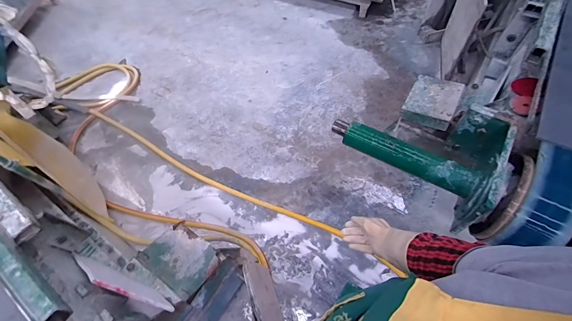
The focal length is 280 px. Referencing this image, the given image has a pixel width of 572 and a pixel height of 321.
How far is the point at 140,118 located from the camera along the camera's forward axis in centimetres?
186.9

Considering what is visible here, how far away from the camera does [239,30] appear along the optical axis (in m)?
2.310

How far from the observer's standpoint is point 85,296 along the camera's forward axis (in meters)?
0.754

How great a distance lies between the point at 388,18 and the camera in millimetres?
2218

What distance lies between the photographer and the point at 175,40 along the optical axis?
225.3cm

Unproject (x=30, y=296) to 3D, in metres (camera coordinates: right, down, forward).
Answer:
(-0.555, 0.296, 0.609)

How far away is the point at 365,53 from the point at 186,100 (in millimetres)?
1318

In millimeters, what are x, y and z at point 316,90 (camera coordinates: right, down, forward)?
(209, -478, 1909)

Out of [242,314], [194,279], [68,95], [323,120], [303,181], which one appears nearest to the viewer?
[194,279]

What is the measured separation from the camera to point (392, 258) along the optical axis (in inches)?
22.44

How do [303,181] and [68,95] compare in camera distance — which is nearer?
[303,181]

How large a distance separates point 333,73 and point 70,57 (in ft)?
6.781

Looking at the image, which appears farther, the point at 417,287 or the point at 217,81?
the point at 217,81

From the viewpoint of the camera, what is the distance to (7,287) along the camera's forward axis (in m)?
0.622

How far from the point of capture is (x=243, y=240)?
1388mm

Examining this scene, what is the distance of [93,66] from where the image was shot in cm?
211.2

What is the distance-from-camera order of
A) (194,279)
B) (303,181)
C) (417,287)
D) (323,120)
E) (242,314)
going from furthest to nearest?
(323,120) > (303,181) > (242,314) > (194,279) > (417,287)

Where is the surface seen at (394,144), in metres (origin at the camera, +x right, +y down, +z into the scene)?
(0.344, -0.052, 0.890)

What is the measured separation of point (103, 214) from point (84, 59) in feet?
5.006

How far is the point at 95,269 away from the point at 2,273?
287mm

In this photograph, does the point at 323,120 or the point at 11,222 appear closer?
the point at 11,222

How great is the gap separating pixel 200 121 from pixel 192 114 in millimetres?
81

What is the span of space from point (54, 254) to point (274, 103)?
136.2cm
